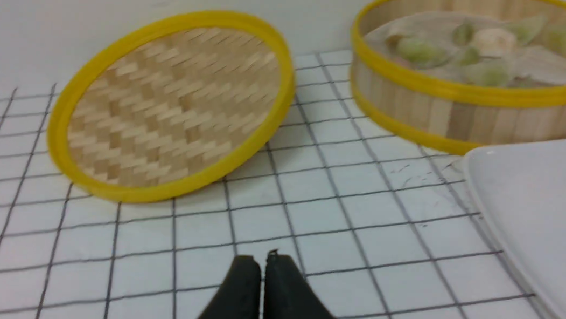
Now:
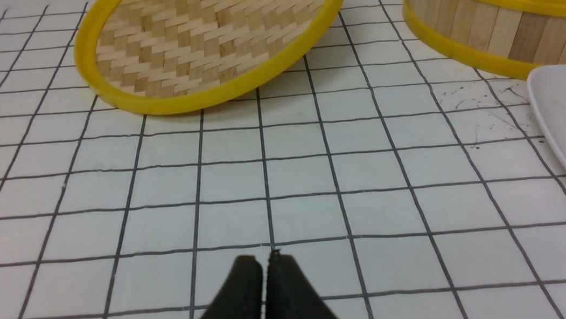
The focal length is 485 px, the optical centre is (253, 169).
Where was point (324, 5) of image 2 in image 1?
[278, 98]
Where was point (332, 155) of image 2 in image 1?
[296, 236]
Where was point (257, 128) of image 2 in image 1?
[225, 211]
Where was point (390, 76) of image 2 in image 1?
[343, 155]
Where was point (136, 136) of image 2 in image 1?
[112, 224]
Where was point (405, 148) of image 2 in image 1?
[361, 228]
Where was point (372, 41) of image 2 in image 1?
[325, 120]
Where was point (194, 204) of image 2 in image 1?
[171, 293]
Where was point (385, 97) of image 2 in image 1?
[340, 177]
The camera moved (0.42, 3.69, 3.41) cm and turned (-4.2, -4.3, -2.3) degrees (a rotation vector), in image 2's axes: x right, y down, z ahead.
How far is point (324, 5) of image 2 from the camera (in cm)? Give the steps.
Match in image 1: (278, 98)
Lens distortion: small
Corrected for the turn = (278, 98) rotated by (4.2, 4.3, 2.3) degrees = (319, 62)
Disparity in y = 62 - 5 = 57 px
Pixels from centre = 62 - 169 = -107 px
Depth = (focal length * move down - pixels from centre * move ahead) / disparity = (485 * 3.69 - (-107) * 3.41) / 57 = (1789.65 - (-364.87)) / 57 = 2154.52 / 57 = 37.8 cm
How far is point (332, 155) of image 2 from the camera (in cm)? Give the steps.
Match in image 1: (296, 236)
Lens distortion: small
Corrected for the turn = (296, 236) rotated by (4.2, 4.3, 2.3) degrees = (331, 203)
Disparity in y = 203 - 155 = 48 px
Pixels from centre = 203 - 169 = 34 px
Depth = (focal length * move down - pixels from centre * move ahead) / disparity = (485 * 3.69 - 34 * 3.41) / 48 = (1789.65 - 115.94) / 48 = 1673.71 / 48 = 34.9 cm
